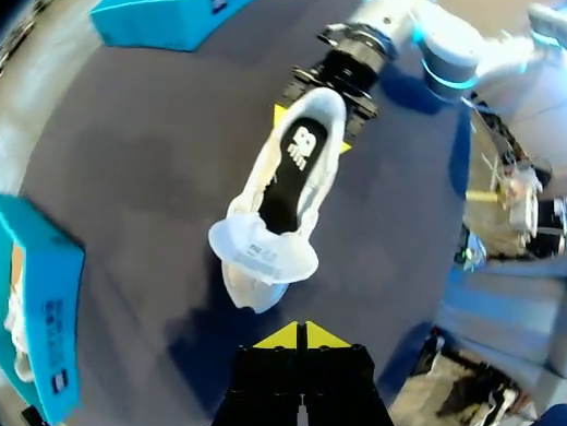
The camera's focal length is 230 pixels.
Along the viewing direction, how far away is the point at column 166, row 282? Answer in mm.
298mm.
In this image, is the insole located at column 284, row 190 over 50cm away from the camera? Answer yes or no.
No.
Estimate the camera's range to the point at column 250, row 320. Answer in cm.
30.6cm.
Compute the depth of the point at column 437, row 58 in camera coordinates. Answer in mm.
237mm.
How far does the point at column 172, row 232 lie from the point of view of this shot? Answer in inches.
12.2in.
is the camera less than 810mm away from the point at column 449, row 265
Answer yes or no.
Yes.
